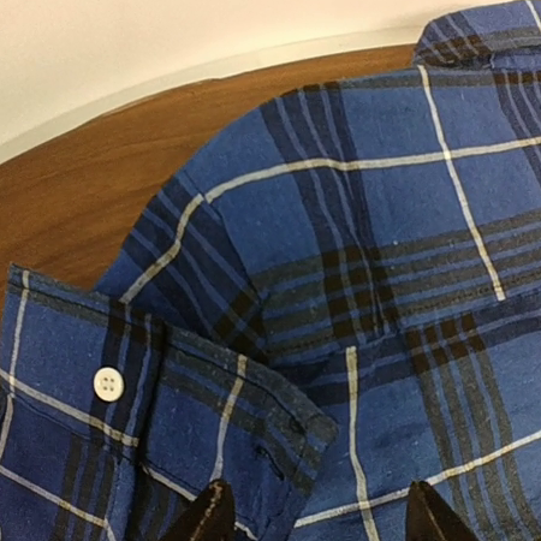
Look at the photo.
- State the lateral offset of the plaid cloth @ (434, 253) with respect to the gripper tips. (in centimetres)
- 4.8 cm to the right.
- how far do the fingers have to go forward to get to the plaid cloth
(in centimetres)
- 9.5 cm.
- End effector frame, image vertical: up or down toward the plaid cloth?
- Up.
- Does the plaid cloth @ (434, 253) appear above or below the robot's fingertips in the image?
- Above.
